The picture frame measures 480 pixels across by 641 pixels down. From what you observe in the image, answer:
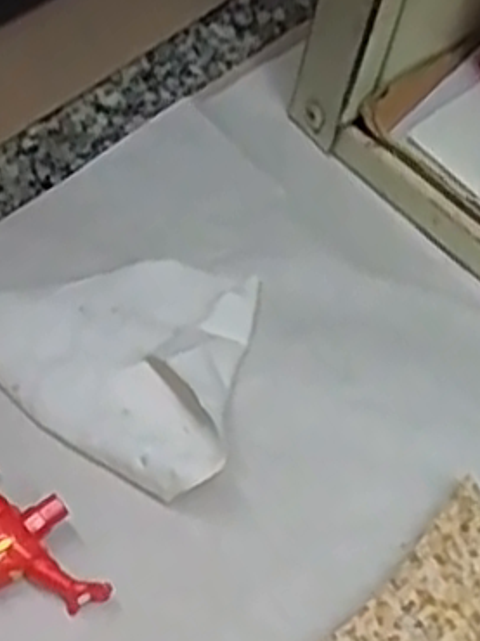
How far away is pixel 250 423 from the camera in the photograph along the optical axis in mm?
299

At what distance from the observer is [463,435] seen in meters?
0.305

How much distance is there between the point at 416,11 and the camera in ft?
1.055

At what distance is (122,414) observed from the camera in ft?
0.946

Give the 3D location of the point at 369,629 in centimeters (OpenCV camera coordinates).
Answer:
(3.2, 7.5, 26.6)

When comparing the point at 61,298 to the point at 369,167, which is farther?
the point at 369,167

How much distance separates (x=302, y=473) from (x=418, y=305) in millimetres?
64

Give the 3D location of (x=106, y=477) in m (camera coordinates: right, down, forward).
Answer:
(-0.035, 0.041, 0.286)

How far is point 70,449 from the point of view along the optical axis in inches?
11.30

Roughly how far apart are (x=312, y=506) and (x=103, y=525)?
56mm

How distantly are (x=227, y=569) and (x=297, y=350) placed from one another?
0.225ft

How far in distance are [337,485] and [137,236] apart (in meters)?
0.091

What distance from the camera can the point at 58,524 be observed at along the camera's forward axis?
10.75 inches

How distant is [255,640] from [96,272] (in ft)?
0.366

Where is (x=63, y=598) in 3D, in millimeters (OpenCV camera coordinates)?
(-43, 68, 263)

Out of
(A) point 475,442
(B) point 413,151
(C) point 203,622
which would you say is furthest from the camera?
(B) point 413,151

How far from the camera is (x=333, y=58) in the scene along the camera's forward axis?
32.7 centimetres

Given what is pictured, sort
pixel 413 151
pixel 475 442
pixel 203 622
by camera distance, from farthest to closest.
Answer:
pixel 413 151, pixel 475 442, pixel 203 622

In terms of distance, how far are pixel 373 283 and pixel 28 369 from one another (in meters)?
0.104

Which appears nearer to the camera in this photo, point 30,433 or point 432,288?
point 30,433

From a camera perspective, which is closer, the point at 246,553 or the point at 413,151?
the point at 246,553

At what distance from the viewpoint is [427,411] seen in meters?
0.309

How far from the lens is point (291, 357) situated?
0.313 metres
